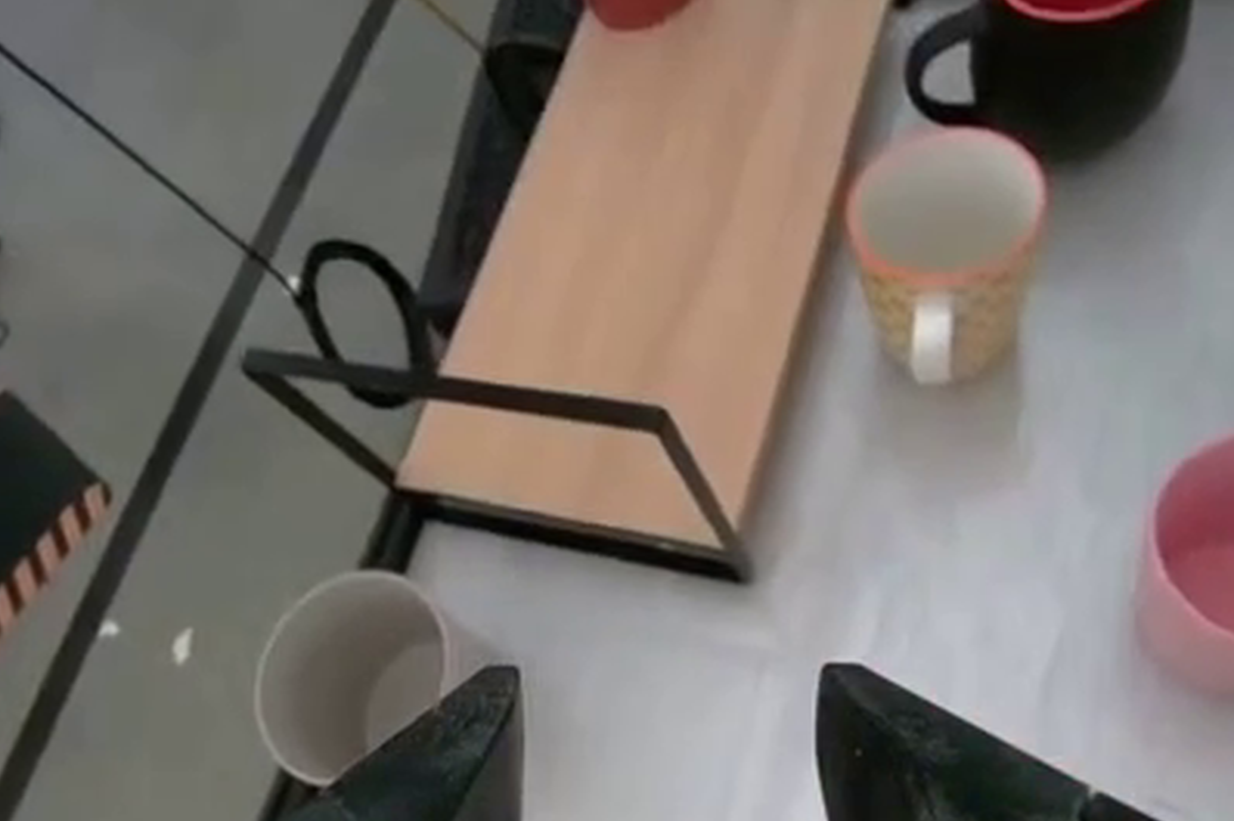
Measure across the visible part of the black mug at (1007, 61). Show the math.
Physical size ≈ 12.7 cm
Endpoints: (909, 61), (1176, 61)
Size in pixels = 1176 - 909 = 267 px
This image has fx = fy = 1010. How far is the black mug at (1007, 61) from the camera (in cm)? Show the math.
Distance = focal length × physical size / size in pixels = 1010 × 12.7 / 267 = 48.0 cm
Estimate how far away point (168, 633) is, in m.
1.71
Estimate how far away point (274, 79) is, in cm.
220.1
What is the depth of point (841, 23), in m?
0.58
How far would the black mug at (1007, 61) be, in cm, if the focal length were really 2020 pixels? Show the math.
Distance = focal length × physical size / size in pixels = 2020 × 12.7 / 267 = 96.1 cm
